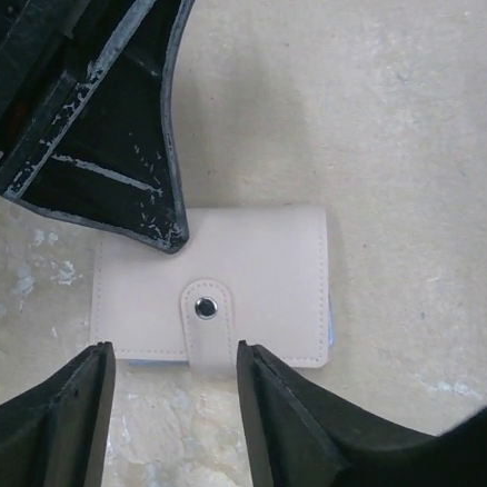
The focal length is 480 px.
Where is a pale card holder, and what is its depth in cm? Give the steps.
Location: (234, 290)
Endpoints: (93, 291), (328, 286)
Apparent size = sqrt((328 - 93)^2 + (291 - 286)^2) = 235 px
Actual size: about 10.5 cm
Depth = focal length * actual size / apparent size = 480 * 10.5 / 235 = 21.4 cm
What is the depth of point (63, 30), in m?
0.141
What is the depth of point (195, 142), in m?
0.254
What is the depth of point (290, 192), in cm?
24.3
